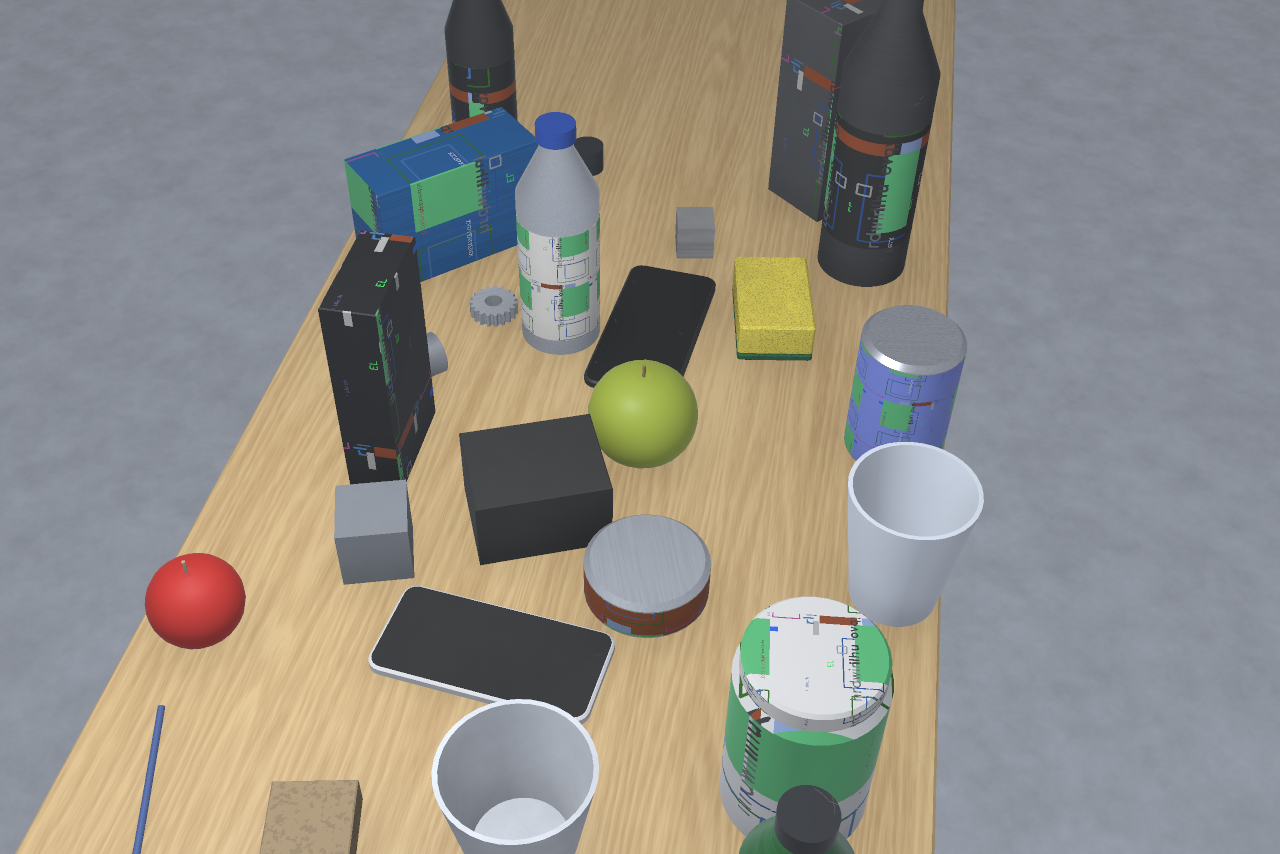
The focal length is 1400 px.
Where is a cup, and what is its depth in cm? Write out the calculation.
Location: (516, 779)
Opposite edges: (432, 776), (597, 776)
Size in the image = 597 - 432 = 165 px
Physical size ≈ 9.0 cm
Depth = focal length · physical size / size in the image = 1400 · 9.0 / 165 = 76.4 cm
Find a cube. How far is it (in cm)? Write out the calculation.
Location: (695, 232)
Opposite edges: (695, 207), (695, 258)
Size in the image = 258 - 207 = 51 px
Physical size ≈ 4.4 cm
Depth = focal length · physical size / size in the image = 1400 · 4.4 / 51 = 120.8 cm
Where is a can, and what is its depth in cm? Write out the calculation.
Location: (646, 576)
Opposite edges: (584, 576), (709, 576)
Size in the image = 709 - 584 = 125 px
Physical size ≈ 8.2 cm
Depth = focal length · physical size / size in the image = 1400 · 8.2 / 125 = 91.8 cm
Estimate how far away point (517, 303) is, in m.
1.160
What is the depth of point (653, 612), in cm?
89.9
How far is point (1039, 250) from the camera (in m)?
2.436
